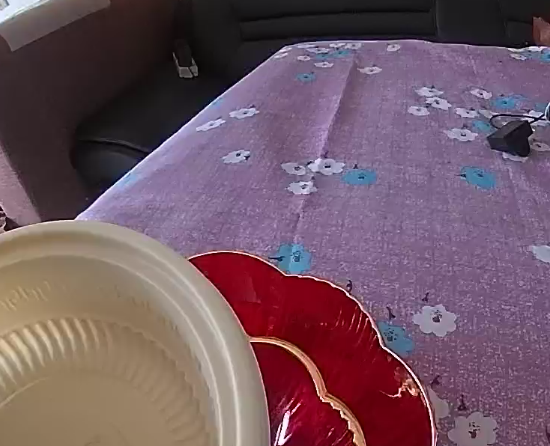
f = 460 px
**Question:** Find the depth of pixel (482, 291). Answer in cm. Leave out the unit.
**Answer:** 21.5

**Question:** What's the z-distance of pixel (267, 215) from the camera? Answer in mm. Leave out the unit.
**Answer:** 290

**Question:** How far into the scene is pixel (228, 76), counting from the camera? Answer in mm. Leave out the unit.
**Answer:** 1475

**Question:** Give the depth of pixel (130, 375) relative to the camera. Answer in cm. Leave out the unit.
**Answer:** 14.5

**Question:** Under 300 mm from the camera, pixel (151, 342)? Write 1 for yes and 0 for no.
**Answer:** 1

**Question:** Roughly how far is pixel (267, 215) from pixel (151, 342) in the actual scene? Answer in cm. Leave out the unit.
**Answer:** 15.6

